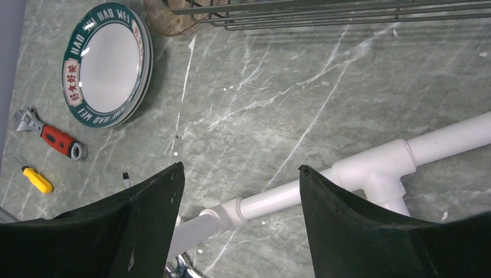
Quick check: fingertips to the dish rack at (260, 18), along the approach axis, how far?
(A) 17 centimeters (B) 35 centimeters (C) 24 centimeters (D) 52 centimeters
C
How far apart are the fingertips and the green-rimmed plate at (106, 63)?
(A) 66 centimeters (B) 39 centimeters
B
How far sideways must you move the gripper to be aligned with the white pipe at (466, 135)?
(A) 19 centimeters to the right (B) 19 centimeters to the left
A
What lateral correction lines the TCP up with the dish rack? Round it.
2 centimeters to the right
How far should the end effector advance along its axis to be level with the white pipe at (466, 135)?
(A) 3 centimeters (B) 5 centimeters
B
